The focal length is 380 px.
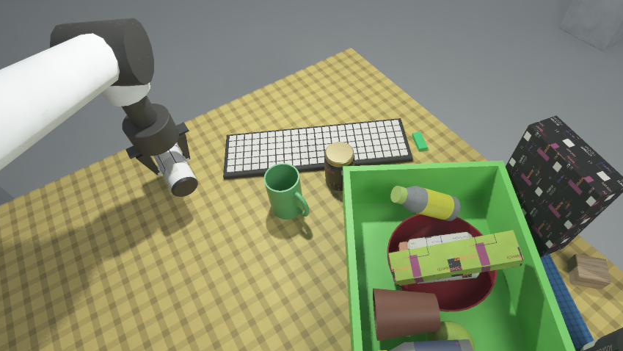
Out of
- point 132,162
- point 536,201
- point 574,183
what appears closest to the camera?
point 574,183

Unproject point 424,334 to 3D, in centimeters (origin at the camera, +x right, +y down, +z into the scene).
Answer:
(19.3, 27.1, 65.2)

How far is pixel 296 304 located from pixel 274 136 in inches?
16.01

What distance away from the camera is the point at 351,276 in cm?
59.9

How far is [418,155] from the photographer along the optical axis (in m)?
0.886

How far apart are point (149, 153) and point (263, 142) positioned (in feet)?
0.959

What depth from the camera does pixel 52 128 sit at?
40.0 cm

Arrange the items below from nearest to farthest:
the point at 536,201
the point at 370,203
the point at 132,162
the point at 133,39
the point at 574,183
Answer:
the point at 133,39
the point at 574,183
the point at 536,201
the point at 370,203
the point at 132,162

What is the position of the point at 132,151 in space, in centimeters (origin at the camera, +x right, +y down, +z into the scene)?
(-33.0, -4.4, 70.5)

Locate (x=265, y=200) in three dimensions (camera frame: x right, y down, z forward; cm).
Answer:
(-10.1, 5.5, 83.7)

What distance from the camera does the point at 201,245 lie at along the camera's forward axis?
782 millimetres

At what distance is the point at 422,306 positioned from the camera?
1.879ft

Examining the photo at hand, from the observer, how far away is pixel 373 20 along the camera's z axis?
7.553 feet

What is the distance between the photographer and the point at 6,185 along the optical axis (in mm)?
1711

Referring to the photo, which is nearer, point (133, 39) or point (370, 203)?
point (133, 39)

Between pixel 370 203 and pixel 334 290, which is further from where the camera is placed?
pixel 370 203

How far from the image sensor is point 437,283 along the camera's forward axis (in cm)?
69.9

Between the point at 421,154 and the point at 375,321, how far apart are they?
415 mm

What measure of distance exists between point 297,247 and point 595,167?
522mm

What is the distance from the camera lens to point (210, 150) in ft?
3.069

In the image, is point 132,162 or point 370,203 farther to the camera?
point 132,162

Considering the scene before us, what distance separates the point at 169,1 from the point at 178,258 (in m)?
2.357

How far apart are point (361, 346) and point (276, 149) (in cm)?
50.0
